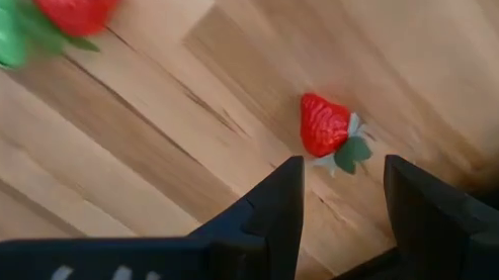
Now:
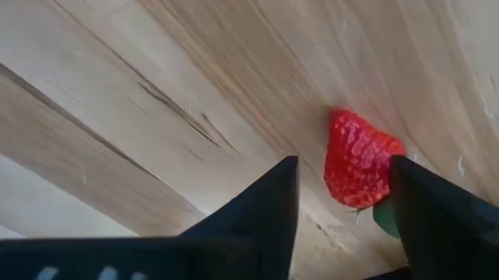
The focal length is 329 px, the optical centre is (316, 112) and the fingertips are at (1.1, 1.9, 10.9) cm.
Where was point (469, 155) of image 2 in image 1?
[416, 123]
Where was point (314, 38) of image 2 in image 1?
[282, 51]
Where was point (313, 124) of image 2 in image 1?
[291, 107]
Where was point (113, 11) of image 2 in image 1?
[169, 51]
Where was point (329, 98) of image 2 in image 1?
[301, 90]
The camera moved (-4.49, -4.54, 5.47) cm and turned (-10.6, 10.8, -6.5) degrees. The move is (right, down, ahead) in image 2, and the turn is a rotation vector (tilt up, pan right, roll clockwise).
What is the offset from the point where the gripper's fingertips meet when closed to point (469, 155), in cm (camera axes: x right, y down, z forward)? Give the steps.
Match in image 1: (416, 123)
Lens distortion: small
Corrected for the turn = (416, 123) rotated by (10.6, -10.8, 6.5) degrees = (353, 70)
Shift in x = 353 - 469 = -116 px
Pixels from centre = 353 - 316 = 37 px
Depth = (focal length * move right - pixels from centre * move ahead) / shift = (329 * (-4.49) - 37 * 5.47) / (-116) = (-1477.21 - 202.39) / (-116) = -1679.6 / (-116) = 14.5 cm
Right of the camera = (x - centre x) * depth / focal length = (469 - 316) * 14.5 / 329 = 6.7 cm
Down from the camera = (y - centre y) * depth / focal length = (155 - 112) * 14.5 / 329 = 1.9 cm
From the fingertips = (right, down, depth) - fingertips = (6.7, 1.9, 14.5) - (1.1, 1.9, 10.9) = (5.6, 0.0, 3.6) cm
If I closed now, would that point be between the fingertips? no
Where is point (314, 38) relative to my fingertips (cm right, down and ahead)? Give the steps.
Match in image 1: (282, 51)
Lens distortion: small
Corrected for the turn = (282, 51) rotated by (10.6, -10.8, 6.5) degrees = (225, -26)
Shift in x = 225 - 314 = -89 px
Pixels from centre = 225 - 316 = -91 px
Depth = (focal length * move right - pixels from centre * move ahead) / shift = (329 * (-4.49) - (-91) * 5.47) / (-89) = (-1477.21 - (-497.77)) / (-89) = -979.44 / (-89) = 11.0 cm
Right of the camera = (x - centre x) * depth / focal length = (314 - 316) * 11.0 / 329 = -0.1 cm
Down from the camera = (y - centre y) * depth / focal length = (38 - 112) * 11.0 / 329 = -2.5 cm
From the fingertips = (right, down, depth) - fingertips = (-0.1, -2.5, 11.0) - (1.1, 1.9, 10.9) = (-1.2, -4.4, 0.1) cm
If I closed now, would that point be between the fingertips? no
